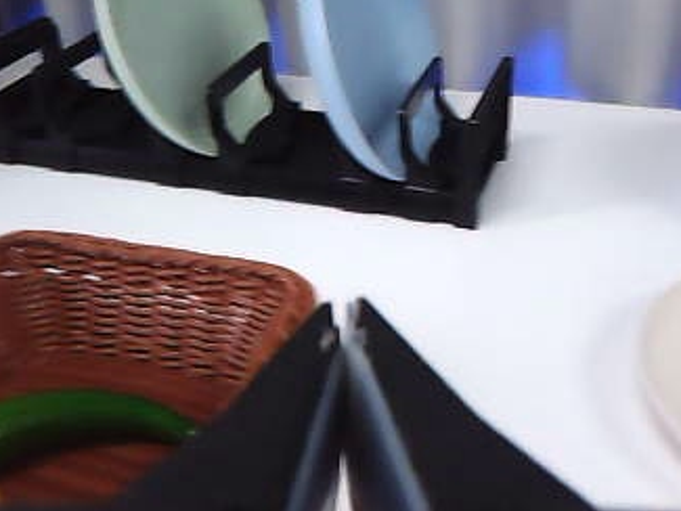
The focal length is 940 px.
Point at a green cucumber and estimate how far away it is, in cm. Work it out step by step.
Location: (26, 426)
Opposite edges: (21, 396), (32, 456)
Size in pixels = √((32 - 21)² + (456 - 396)²) = 61 px
Real size ≈ 2.6 cm
Distance from the camera = focal length × real size / size in pixels = 940 × 2.6 / 61 = 40.1 cm
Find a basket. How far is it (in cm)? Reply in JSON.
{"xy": [59, 304], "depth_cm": 50.2}
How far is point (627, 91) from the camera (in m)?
0.803
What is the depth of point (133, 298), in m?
0.489
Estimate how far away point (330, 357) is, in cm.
11.1
